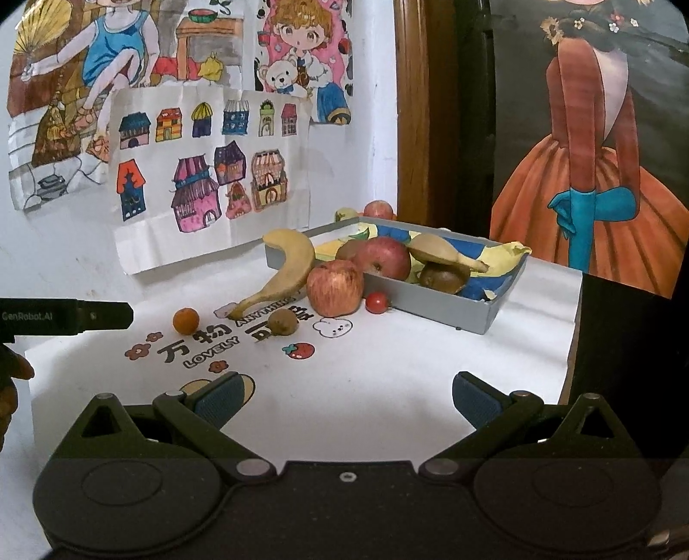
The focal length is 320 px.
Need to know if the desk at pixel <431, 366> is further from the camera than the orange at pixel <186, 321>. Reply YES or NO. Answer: NO
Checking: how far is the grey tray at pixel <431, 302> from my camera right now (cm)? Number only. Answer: 33.2
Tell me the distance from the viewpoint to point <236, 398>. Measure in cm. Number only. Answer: 11.5
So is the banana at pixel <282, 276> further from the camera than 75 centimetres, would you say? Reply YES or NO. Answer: NO
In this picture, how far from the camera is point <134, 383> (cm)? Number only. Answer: 24.5
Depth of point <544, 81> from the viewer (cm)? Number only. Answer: 55.9
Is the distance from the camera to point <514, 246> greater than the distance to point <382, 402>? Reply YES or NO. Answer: YES
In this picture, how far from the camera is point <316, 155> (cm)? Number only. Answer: 58.7
